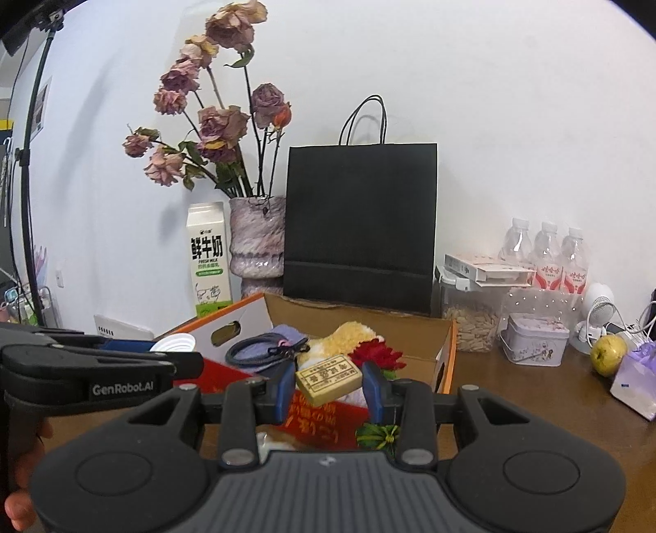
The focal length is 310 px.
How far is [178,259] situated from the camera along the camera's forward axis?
0.74m

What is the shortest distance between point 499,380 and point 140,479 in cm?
43.9

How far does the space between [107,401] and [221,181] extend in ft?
1.63

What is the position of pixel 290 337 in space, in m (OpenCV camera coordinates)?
(-0.057, 0.059, 0.438)

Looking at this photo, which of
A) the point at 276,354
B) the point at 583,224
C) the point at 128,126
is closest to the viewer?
the point at 276,354

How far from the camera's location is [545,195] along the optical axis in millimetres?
437

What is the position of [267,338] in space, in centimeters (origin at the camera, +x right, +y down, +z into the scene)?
(-8.5, 5.9, 41.7)

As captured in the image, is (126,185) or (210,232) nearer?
(210,232)

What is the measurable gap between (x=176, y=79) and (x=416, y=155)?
0.38 meters

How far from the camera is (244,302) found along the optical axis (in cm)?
47.8

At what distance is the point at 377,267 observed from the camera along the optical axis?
1.541 feet

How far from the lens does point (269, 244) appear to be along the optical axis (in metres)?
0.52

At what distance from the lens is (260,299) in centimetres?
51.6

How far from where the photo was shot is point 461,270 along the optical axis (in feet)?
1.44

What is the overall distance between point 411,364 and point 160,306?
0.74 meters

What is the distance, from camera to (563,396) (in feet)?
1.02

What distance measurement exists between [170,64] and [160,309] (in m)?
0.74

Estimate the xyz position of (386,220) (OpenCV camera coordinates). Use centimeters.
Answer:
(8.5, -11.3, 44.4)

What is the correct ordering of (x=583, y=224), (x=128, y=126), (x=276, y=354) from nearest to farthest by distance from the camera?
(x=276, y=354), (x=583, y=224), (x=128, y=126)

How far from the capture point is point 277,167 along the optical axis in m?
0.59

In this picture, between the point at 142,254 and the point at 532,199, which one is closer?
the point at 532,199

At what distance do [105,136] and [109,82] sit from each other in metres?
0.23

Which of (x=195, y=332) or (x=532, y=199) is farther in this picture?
(x=532, y=199)
